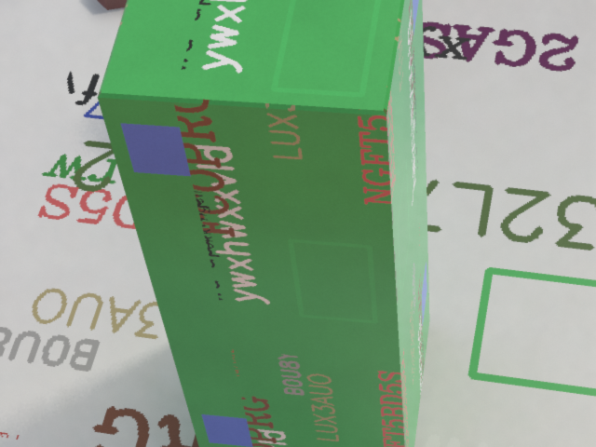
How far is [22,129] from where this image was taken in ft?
1.992

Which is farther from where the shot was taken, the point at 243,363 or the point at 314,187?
the point at 243,363

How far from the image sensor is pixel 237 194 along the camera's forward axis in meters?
0.368

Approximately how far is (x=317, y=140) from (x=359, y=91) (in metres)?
0.016

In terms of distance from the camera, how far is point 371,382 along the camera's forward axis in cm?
43.4

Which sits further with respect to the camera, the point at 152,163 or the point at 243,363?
the point at 243,363

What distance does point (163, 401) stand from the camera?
1.724 feet

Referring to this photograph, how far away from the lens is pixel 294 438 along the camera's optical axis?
1.540ft

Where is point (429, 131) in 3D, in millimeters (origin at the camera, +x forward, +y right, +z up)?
(589, 52, 36)

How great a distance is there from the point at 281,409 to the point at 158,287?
6.9cm

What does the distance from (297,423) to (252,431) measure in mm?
17

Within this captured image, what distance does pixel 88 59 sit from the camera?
0.628 meters

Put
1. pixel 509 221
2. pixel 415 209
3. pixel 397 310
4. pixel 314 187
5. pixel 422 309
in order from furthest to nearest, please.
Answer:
pixel 509 221, pixel 422 309, pixel 415 209, pixel 397 310, pixel 314 187

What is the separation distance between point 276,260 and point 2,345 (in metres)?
0.190

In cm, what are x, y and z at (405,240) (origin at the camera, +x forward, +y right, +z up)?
(41.0, 3.0, -0.5)

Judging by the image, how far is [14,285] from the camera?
0.561m

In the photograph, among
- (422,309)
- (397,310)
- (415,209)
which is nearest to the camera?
(397,310)

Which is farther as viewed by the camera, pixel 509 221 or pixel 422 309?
pixel 509 221

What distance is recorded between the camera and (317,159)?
13.87 inches

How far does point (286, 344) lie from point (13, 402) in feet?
0.487

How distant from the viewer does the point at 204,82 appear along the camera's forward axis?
34.5 cm

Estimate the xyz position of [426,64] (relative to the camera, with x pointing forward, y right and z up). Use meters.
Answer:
(0.610, 0.053, 0.065)

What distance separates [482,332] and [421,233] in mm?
81
